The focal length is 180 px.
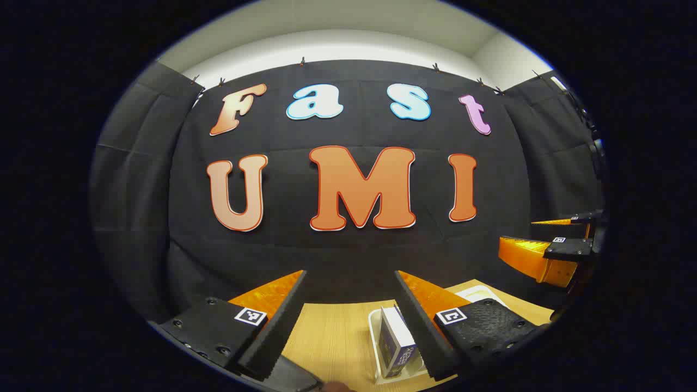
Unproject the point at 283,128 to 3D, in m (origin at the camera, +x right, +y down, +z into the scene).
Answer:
(-0.249, -0.322, 0.597)

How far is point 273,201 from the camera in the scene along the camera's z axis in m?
0.597

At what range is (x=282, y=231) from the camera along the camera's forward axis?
0.603 metres

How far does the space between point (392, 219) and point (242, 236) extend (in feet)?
1.938

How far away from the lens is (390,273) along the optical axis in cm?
62.7

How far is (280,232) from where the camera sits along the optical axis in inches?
23.75

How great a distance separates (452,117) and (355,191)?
62.9cm

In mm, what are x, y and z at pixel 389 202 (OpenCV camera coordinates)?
(150, 7, 608)

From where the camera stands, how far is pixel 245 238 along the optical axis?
599mm

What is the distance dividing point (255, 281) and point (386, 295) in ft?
1.884

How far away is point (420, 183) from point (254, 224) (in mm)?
657

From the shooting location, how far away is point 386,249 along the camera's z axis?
623mm

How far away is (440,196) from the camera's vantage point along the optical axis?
0.617 m

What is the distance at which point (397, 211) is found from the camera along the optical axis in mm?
611

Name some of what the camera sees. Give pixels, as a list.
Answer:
- rack (373,326)
- wooden table (332,337)
